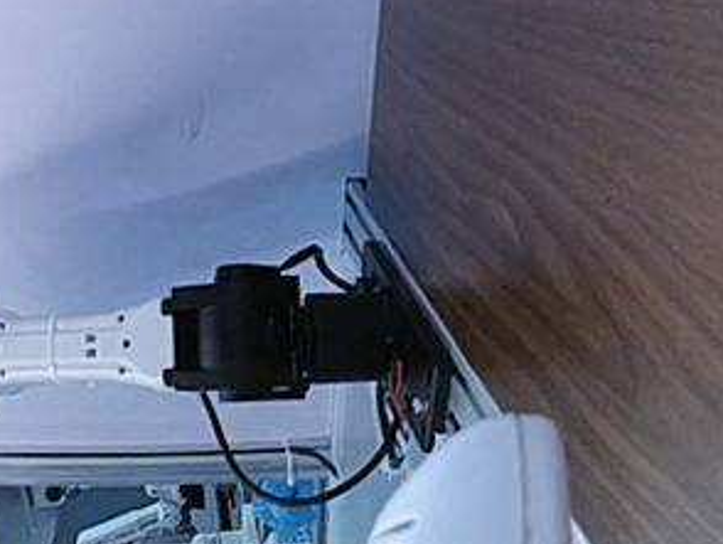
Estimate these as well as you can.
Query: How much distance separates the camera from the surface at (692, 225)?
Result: about 24.8 centimeters
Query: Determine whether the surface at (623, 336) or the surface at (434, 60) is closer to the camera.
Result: the surface at (623, 336)
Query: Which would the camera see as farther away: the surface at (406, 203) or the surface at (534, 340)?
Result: the surface at (406, 203)
